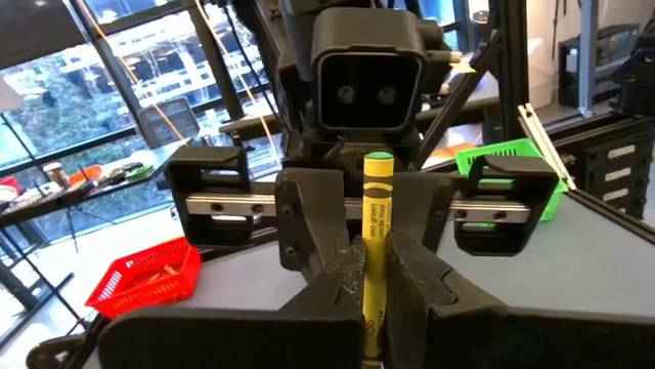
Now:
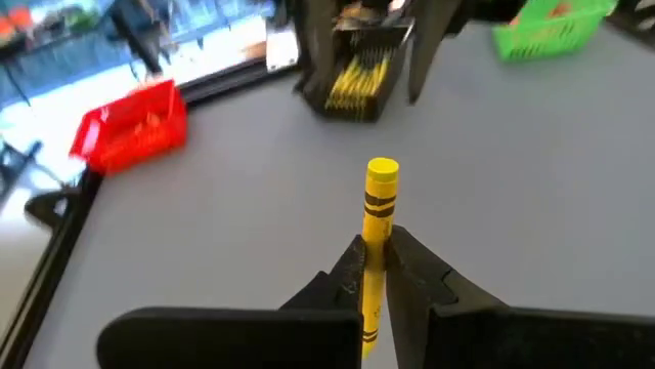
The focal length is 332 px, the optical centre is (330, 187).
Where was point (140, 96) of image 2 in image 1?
[162, 250]
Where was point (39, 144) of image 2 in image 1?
[71, 275]
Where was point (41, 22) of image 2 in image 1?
[107, 173]
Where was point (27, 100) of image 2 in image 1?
[74, 239]
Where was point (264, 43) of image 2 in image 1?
hidden
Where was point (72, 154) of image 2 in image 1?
[89, 301]
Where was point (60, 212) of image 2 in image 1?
[61, 358]
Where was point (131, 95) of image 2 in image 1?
[154, 249]
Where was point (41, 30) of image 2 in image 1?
[105, 180]
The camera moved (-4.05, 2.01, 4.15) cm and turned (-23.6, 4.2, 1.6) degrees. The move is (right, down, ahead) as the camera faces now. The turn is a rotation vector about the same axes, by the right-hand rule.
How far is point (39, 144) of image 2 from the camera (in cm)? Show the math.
Match in image 1: (71, 275)
Lens distortion: small
Without the rotation = (71, 275) rotated by (23.6, -4.2, -1.6) degrees = (38, 145)
Parallax in x = 38 - 39 = -1 px, too small to triangulate
Depth ≈ 246.7 cm
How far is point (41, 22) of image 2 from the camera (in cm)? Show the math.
Match in image 1: (107, 173)
Lens distortion: small
Without the rotation = (107, 173) rotated by (23.6, -4.2, -1.6) degrees = (39, 28)
Parallax in y = 28 - 22 = 6 px, too small to triangulate
Depth ≈ 153.2 cm
